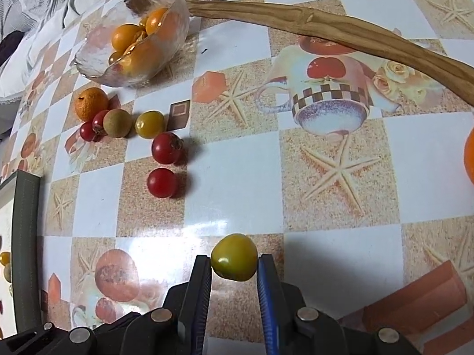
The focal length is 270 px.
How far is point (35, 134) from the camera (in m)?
0.325
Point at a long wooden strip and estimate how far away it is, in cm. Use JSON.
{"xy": [371, 36], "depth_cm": 14.2}
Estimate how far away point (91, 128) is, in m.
0.230
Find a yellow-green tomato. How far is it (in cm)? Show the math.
Location: (233, 257)
Endpoints: (210, 257), (257, 257)
Size in the image = 257 - 210 = 47 px
Real size ≈ 2.1 cm
Depth = focal length · real size / size in the image = 270 · 2.1 / 47 = 12.1 cm
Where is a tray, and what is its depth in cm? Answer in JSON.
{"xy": [26, 243], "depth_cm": 24.3}
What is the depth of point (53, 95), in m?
0.329
